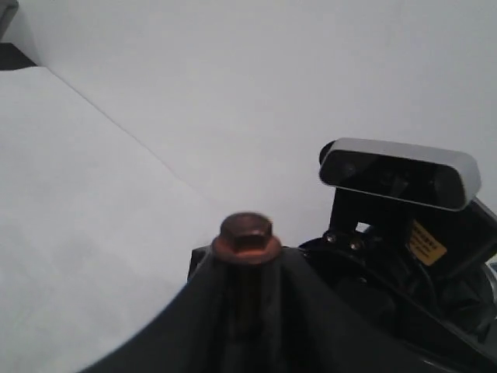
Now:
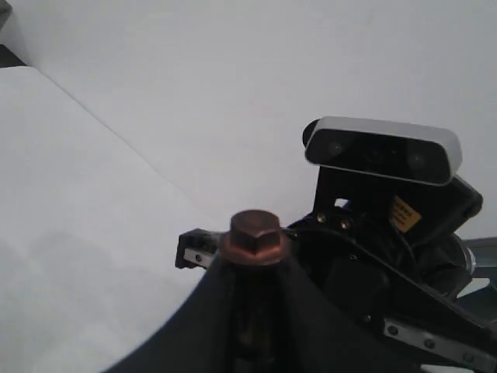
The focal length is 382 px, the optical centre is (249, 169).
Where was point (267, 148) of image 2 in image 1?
[288, 150]
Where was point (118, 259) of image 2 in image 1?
[141, 274]
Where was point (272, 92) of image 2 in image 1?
[294, 93]
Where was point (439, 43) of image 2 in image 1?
[474, 42]
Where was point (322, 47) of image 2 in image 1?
[349, 45]
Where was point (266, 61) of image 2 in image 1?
[289, 61]
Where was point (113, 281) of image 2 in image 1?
[138, 299]
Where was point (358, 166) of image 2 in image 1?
moved
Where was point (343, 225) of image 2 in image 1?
moved
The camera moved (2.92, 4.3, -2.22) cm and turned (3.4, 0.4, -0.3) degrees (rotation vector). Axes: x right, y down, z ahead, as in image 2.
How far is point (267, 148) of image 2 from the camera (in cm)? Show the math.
In image 1: (288, 150)
Lens distortion: small
With the camera's turn undone = (288, 150) rotated by (-3.4, -0.4, 0.3) degrees = (285, 173)
Parallax in y = 173 − 148 = 25 px
Pixels from centre = 173 − 169 = 4 px
Depth = (focal length × move down − pixels from centre × move ahead) ÷ parallax = (382 × 4.3 − 4 × (-2.22)) ÷ 25 = (1642.6 − (-8.88)) ÷ 25 = 1651.48 ÷ 25 = 66.1 cm
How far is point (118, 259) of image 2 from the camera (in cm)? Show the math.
In image 1: (141, 274)
Lens distortion: small
With the camera's turn undone = (141, 274) rotated by (-3.4, -0.4, 0.3) degrees = (135, 298)
Parallax in y = 298 − 259 = 39 px
Pixels from centre = 298 − 169 = 129 px
Depth = (focal length × move down − pixels from centre × move ahead) ÷ parallax = (382 × 4.3 − 129 × (-2.22)) ÷ 39 = (1642.6 − (-286.38)) ÷ 39 = 1928.98 ÷ 39 = 49.5 cm
